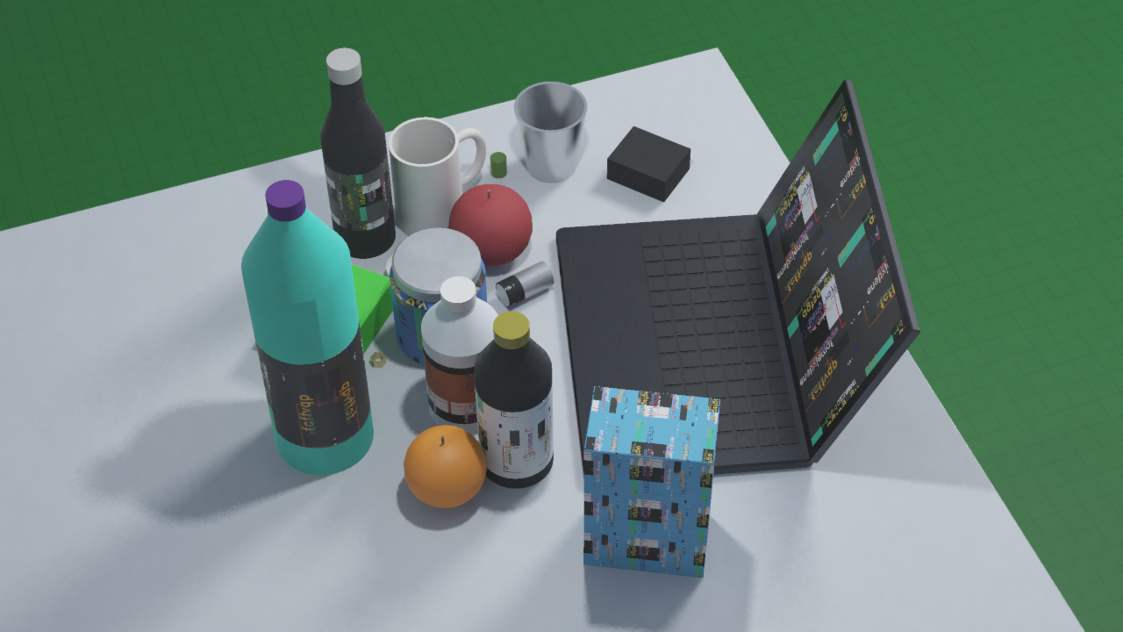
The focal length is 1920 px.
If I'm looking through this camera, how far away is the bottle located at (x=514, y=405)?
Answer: About 5.2 ft
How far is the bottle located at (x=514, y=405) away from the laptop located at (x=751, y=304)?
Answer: About 1.0 ft
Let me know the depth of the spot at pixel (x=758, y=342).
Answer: About 5.8 ft
